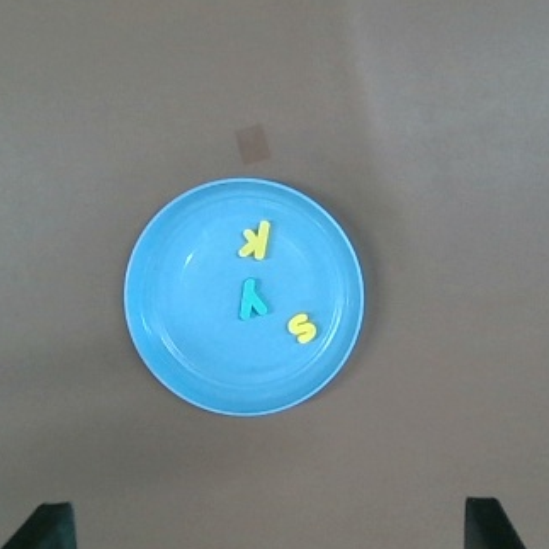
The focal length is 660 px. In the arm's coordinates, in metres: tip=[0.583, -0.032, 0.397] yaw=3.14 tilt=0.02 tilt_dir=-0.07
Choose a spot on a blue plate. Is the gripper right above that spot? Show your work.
Blue plate: at (174, 327)
Spot straight below the gripper: (311, 296)
Offset right in the image ~ -0.118 m
Offset up in the image ~ -0.024 m
Image right, in the arm's axes = (cos(yaw), sin(yaw)) = (cos(3.14), sin(3.14)) = (-1.000, 0.002)
Image up, in the arm's axes = (-sin(yaw), cos(yaw)) = (-0.002, -1.000)
Move = offset right * image right + offset up * image up = -0.118 * (-1.000, 0.002) + (-0.024) * (-0.002, -1.000) = (0.118, 0.024) m
Goal = tip + move = (0.583, -0.032) + (0.118, 0.024) = (0.701, -0.008) m
Distance to move = sqrt(0.118**2 + 0.024**2) = 0.120 m
Lined up (within 0.02 m)? 0.120 >= 0.02, so no
